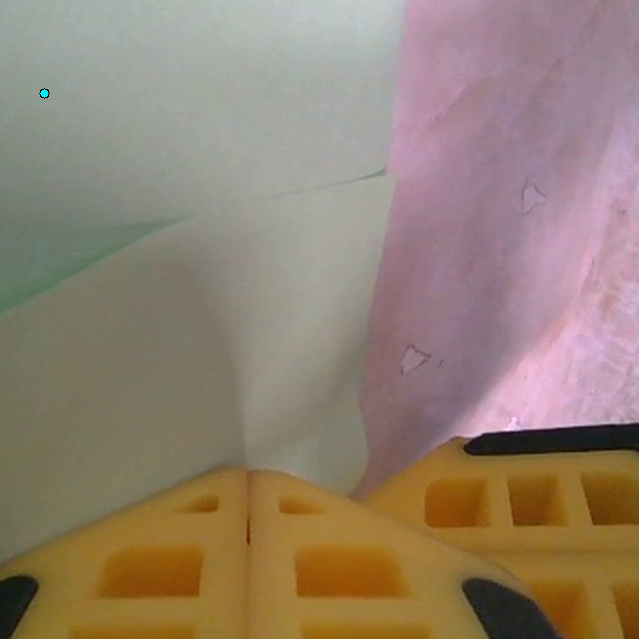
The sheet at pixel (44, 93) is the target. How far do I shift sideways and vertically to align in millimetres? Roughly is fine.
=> Shift 17mm left and 59mm up.
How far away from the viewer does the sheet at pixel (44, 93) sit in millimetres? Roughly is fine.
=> I'd say 57mm.
